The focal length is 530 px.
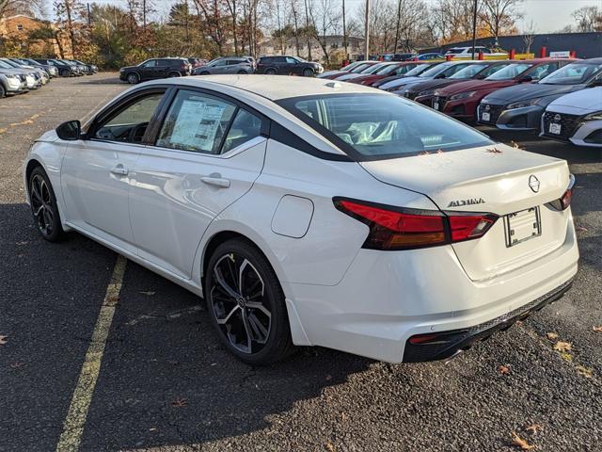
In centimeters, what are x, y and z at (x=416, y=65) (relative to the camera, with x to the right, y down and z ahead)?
(432, -601, 1977)

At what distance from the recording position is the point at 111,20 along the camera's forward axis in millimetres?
66688

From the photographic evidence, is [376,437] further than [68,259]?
No

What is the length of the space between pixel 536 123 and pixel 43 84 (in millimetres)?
25774

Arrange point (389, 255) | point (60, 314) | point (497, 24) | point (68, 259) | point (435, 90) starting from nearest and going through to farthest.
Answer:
point (389, 255), point (60, 314), point (68, 259), point (435, 90), point (497, 24)

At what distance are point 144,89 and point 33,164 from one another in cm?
192

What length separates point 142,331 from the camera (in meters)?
3.45

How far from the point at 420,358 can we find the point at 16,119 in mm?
16160

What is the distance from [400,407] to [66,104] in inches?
797

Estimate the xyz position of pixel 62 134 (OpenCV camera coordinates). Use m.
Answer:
(-1.99, -0.77, 4.41)

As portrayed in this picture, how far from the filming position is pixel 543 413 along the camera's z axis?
104 inches

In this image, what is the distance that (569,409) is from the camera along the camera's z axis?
2670 millimetres

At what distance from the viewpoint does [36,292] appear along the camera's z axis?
4.03 metres

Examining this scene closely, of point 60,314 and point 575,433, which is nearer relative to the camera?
point 575,433

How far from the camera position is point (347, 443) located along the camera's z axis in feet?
8.00

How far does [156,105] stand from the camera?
3785 millimetres

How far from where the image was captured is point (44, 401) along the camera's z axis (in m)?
2.72

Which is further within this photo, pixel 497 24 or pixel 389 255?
pixel 497 24

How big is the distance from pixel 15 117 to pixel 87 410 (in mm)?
15705

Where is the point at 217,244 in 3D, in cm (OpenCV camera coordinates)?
(-49, 11, 311)

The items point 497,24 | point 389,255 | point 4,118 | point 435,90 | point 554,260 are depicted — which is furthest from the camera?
point 497,24

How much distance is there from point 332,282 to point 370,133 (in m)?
1.02

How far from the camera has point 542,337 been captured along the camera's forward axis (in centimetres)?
338
